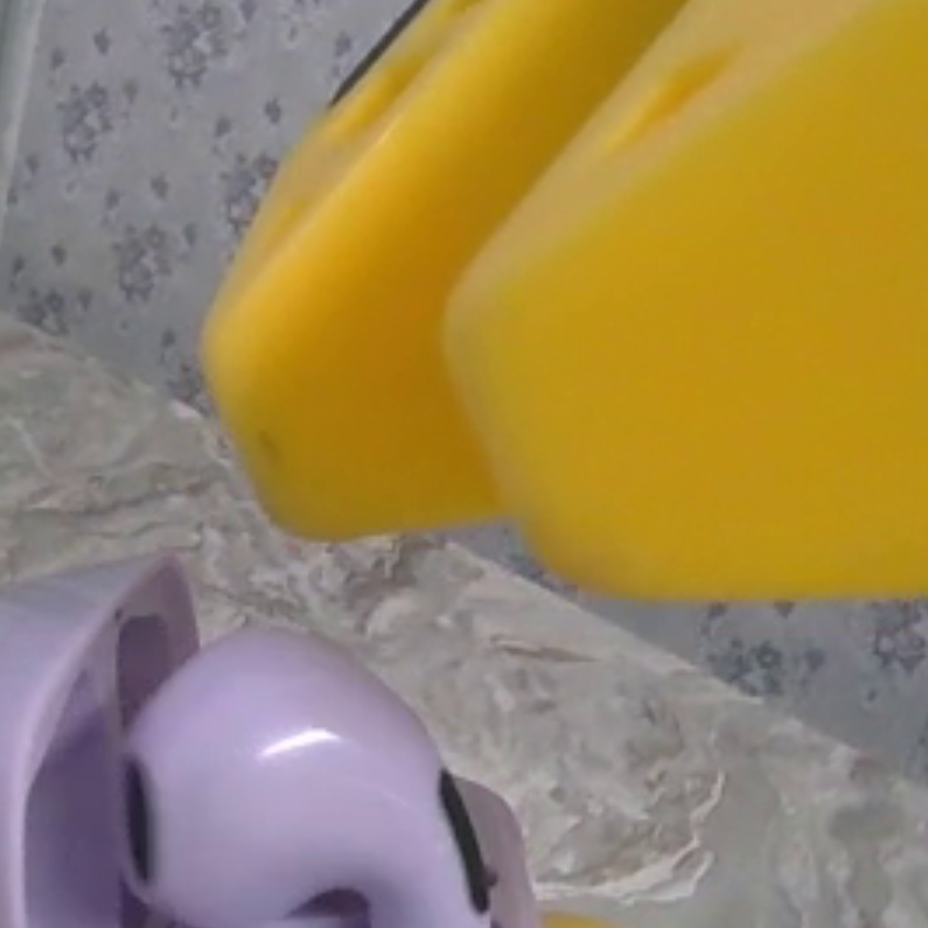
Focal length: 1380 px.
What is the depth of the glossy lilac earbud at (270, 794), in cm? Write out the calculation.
True size ≈ 2.1 cm
Edges: (137, 716), (484, 920)
Size in pixels = √((484 − 137)² + (920 − 716)²) = 403 px
Distance from the camera = focal length × true size / size in pixels = 1380 × 2.1 / 403 = 7.2 cm
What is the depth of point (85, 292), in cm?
84.1
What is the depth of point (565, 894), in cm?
47.1
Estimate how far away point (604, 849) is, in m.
0.499
